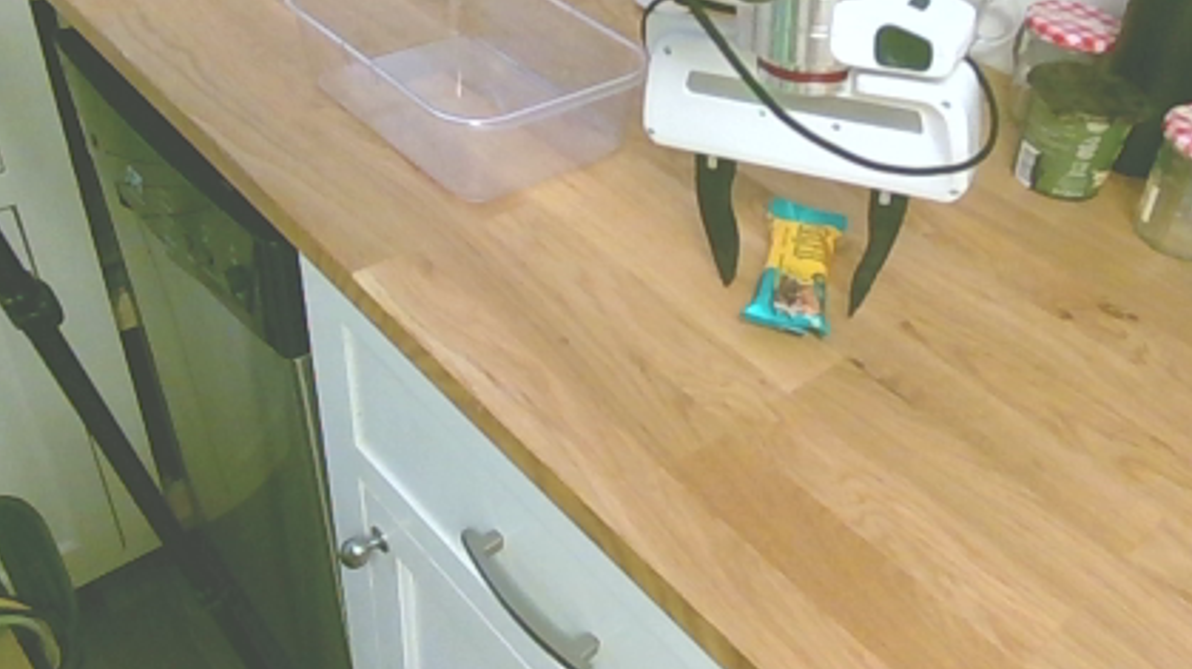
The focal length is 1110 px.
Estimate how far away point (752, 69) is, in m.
0.634
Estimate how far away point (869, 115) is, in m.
0.621
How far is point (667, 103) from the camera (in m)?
0.668
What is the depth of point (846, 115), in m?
0.625
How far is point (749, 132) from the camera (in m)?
0.655
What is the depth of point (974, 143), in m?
0.609
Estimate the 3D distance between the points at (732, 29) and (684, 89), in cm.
4.6
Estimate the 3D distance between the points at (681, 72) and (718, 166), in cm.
6.5
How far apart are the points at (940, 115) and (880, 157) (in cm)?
4.5
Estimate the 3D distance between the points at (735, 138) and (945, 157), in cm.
12.5
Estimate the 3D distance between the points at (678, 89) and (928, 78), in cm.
15.1
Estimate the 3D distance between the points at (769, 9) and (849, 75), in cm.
6.1
